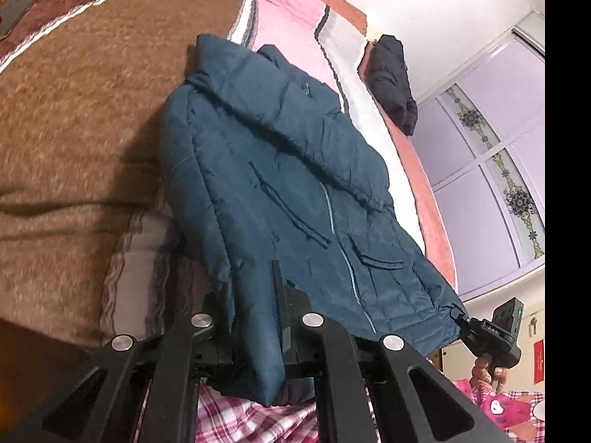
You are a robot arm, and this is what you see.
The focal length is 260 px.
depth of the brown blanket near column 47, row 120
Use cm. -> 18.5 centimeters
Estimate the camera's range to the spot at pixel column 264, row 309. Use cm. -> 8.8 centimeters
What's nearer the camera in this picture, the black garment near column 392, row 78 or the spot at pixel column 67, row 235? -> the spot at pixel column 67, row 235
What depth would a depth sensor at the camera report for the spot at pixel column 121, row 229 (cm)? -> 21.8 centimeters
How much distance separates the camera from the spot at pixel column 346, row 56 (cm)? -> 118.1 centimeters
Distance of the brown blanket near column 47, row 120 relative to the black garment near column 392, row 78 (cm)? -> 144.7 centimeters
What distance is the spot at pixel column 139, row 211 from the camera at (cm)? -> 23.4 centimeters
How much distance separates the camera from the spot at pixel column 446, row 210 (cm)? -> 155.3 centimeters
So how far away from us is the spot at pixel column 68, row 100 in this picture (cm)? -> 20.6 centimeters
